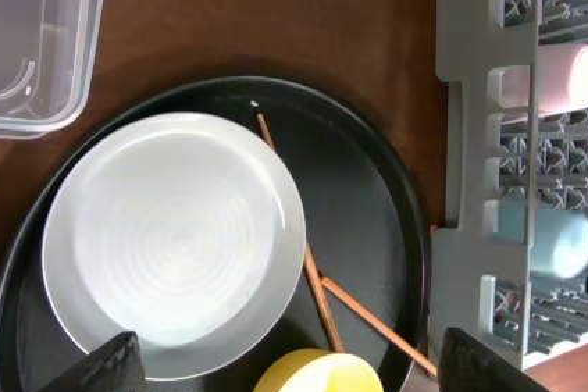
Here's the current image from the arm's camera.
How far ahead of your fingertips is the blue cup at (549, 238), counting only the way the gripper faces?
27.9 centimetres.
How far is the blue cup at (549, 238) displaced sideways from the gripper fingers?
Right 23.2 centimetres.
